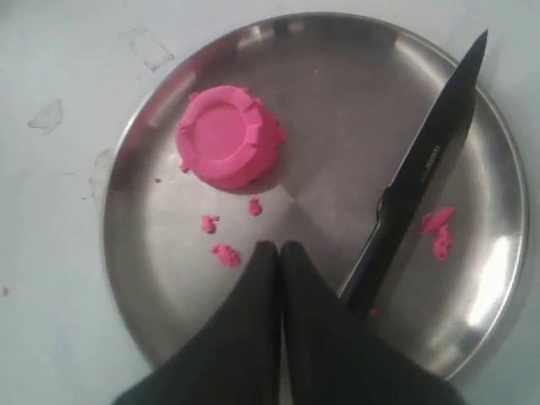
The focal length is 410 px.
Input: In this image, how far are the gripper's fingertips from the black knife near column 426, row 164? Report lengths in cm.
Output: 17.3 centimeters
Input: For the fingertips to meet the pink dough near column 226, row 136, what sideways, vertical and forward/back shift is required? Report lengths in cm.
Output: left 2.4 centimeters / up 1.0 centimeters / forward 14.7 centimeters
Input: The gripper should point straight at the steel plate near column 337, row 94. How far must it move in each in-plane direction? Report lengths in cm.
Output: right 5.0 centimeters / up 3.0 centimeters
Input: Advance the TCP 10 centimeters along its approach direction: would it remain short of the steel plate near column 337, row 94? (Y/N)
Output: Y
